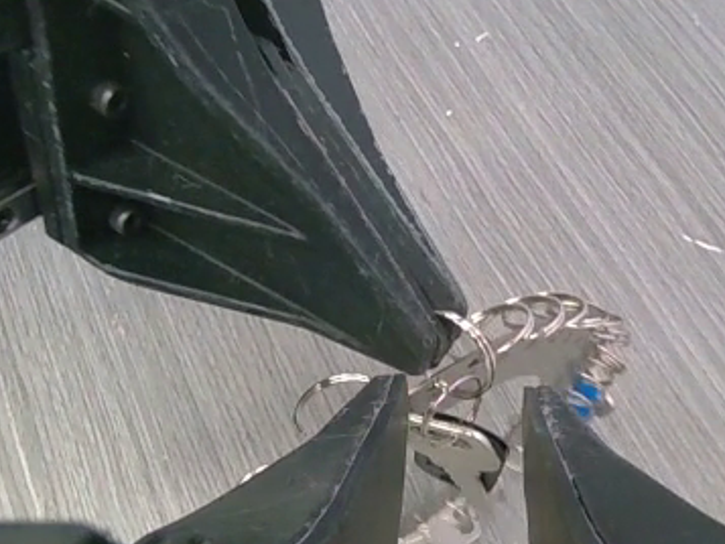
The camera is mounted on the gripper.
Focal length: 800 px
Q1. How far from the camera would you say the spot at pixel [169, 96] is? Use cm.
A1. around 15.6 centimetres

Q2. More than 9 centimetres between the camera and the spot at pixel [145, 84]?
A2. yes

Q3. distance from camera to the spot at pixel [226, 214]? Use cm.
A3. around 16.3 centimetres

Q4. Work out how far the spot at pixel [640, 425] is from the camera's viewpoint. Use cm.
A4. around 35.4 centimetres

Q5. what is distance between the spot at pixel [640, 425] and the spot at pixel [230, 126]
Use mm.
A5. around 276 millimetres

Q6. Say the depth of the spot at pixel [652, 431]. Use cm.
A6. around 35.2 centimetres

